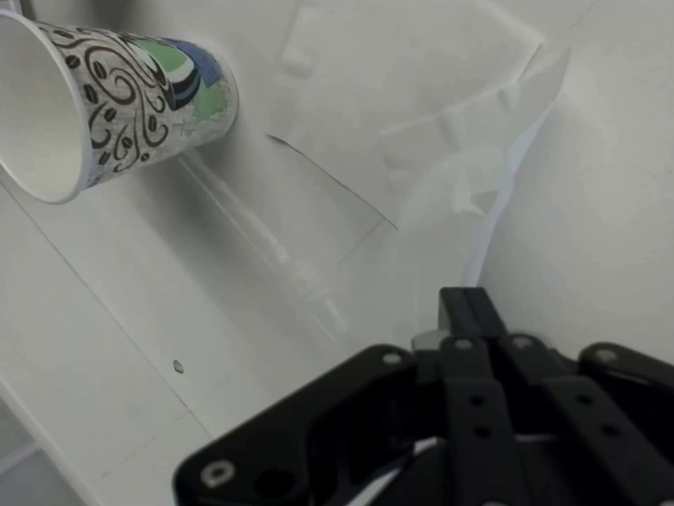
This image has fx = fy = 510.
> Looking at this photo, what's the depth of point (x=3, y=286)?
Maybe 48.8 cm.
> What distance separates point (x=291, y=284) from the camera?
36.9 cm, roughly.
> Which is at a greater distance from the camera, point (x=573, y=270) or point (x=289, y=407)?
Point (x=573, y=270) is the farther one.
> How far away does point (x=538, y=202) sit from the point where this was shot?
The depth is 25.4 cm.
